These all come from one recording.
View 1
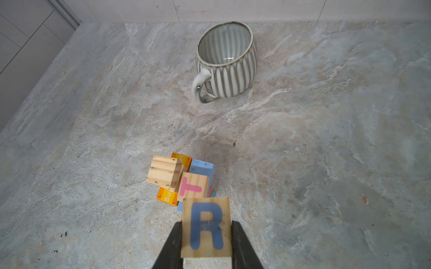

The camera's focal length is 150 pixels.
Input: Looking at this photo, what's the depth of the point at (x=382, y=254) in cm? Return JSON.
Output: {"estimate_cm": 17.1}
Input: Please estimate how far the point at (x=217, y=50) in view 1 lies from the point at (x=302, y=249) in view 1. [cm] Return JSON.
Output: {"estimate_cm": 30.1}
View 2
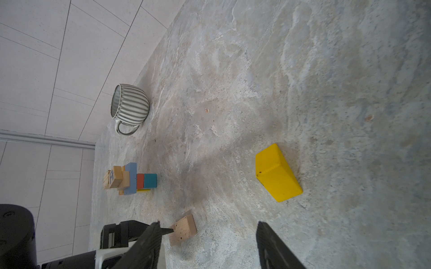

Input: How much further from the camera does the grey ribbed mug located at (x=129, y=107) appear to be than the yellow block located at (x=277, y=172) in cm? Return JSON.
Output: {"estimate_cm": 22.4}
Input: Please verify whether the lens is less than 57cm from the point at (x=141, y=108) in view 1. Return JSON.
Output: {"estimate": true}
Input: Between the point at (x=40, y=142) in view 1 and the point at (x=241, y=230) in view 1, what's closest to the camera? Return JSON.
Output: {"estimate": "point at (x=241, y=230) in view 1"}
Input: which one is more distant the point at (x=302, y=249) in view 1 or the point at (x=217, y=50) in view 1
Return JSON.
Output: {"estimate": "point at (x=217, y=50) in view 1"}
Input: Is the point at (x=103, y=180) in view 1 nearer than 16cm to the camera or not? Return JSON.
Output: {"estimate": false}
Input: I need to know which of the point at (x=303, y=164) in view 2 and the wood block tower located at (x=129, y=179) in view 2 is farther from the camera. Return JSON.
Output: {"estimate": "wood block tower located at (x=129, y=179) in view 2"}
